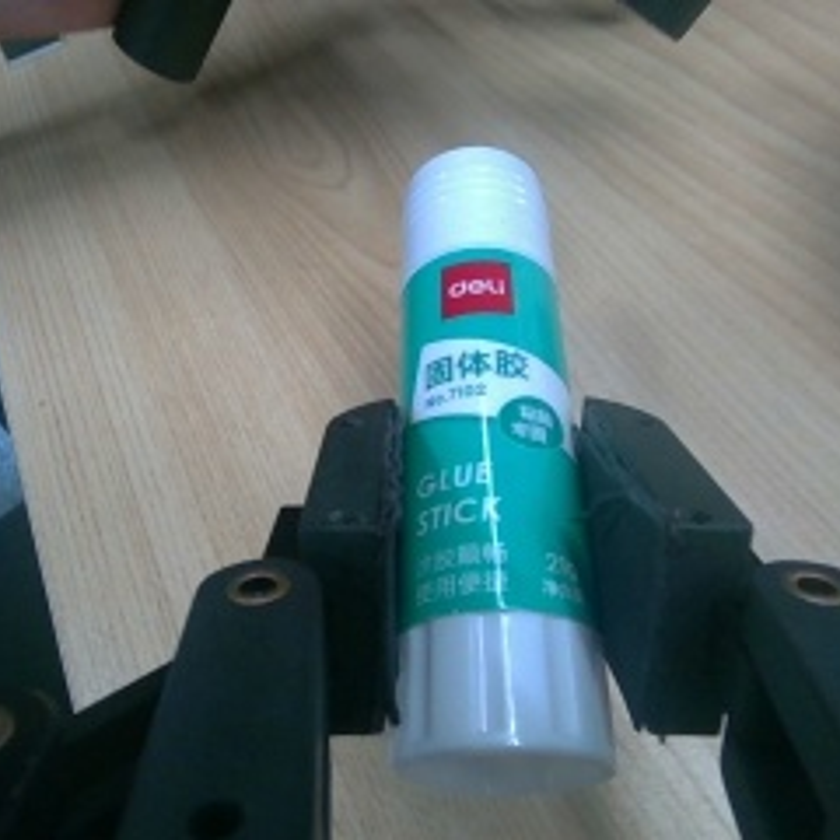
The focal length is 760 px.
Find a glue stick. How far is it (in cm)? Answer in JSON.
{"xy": [502, 684], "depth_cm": 7.5}
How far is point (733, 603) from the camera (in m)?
0.07
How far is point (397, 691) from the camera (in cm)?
8.1
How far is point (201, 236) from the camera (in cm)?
20.2
